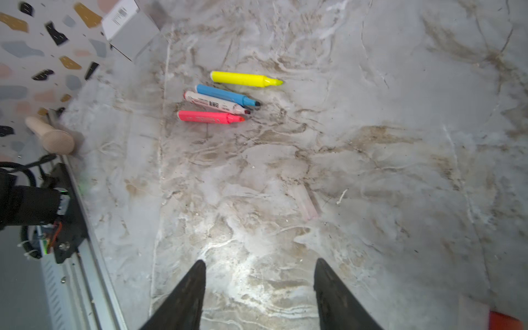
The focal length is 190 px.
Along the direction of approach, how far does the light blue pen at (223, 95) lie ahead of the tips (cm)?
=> 22.7
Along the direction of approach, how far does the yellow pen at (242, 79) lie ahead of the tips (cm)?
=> 23.5
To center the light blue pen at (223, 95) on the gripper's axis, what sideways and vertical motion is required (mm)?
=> left by 58, up by 50
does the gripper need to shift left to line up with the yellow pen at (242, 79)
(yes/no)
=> yes
